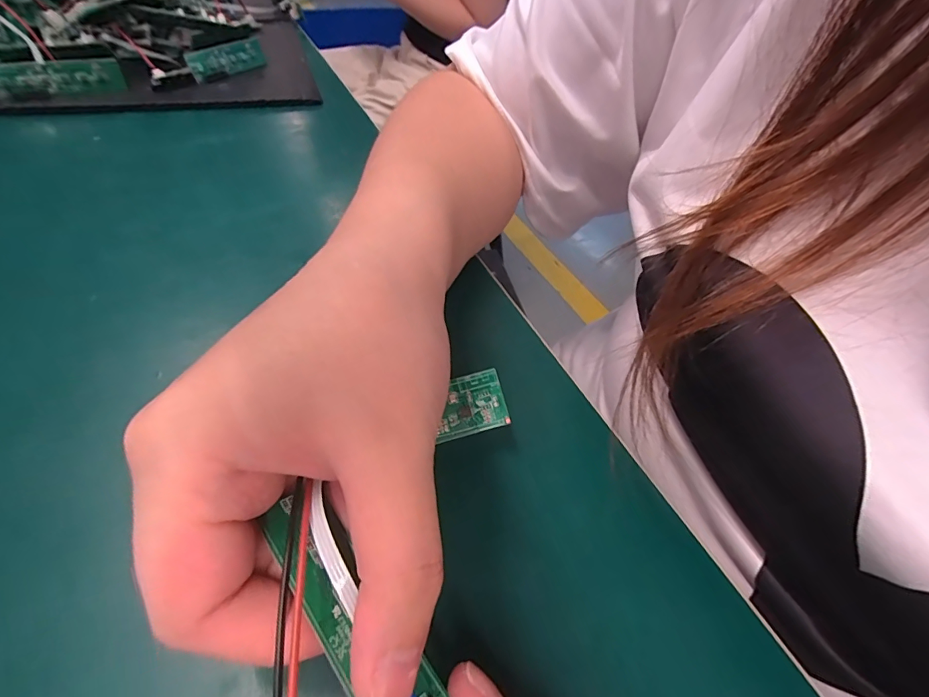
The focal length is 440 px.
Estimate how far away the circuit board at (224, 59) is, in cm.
41.8
